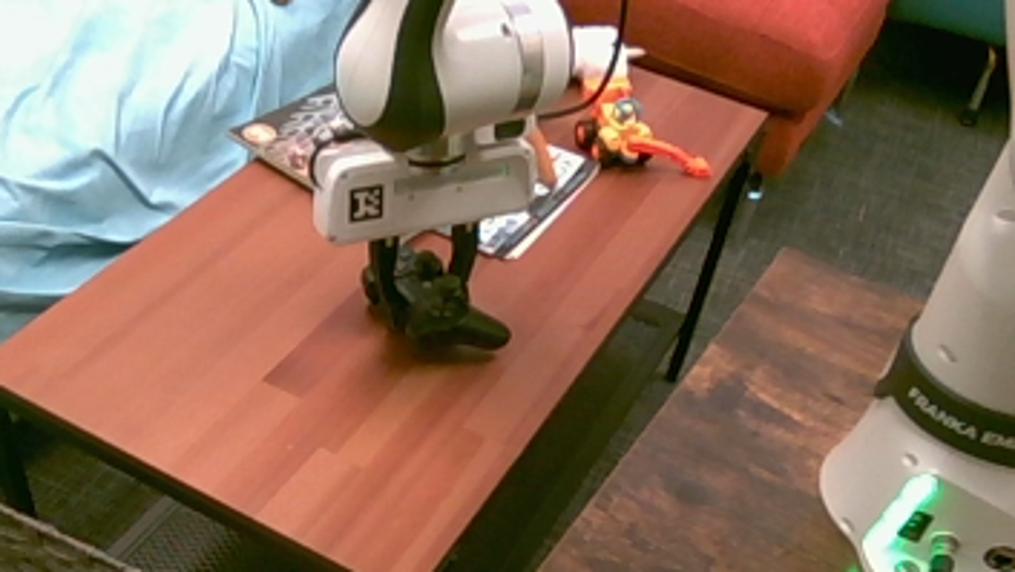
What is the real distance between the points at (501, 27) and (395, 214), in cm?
21.8
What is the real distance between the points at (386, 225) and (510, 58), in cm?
21.9
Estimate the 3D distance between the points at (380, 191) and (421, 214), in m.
0.04
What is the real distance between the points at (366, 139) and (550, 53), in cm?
18.4
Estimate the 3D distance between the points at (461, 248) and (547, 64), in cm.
24.2
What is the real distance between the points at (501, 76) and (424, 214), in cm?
20.7
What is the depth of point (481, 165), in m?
0.97
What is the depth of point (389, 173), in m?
0.94
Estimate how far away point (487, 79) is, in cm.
77.2
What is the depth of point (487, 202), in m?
0.99
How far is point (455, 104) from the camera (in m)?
0.76
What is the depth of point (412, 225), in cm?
97.5
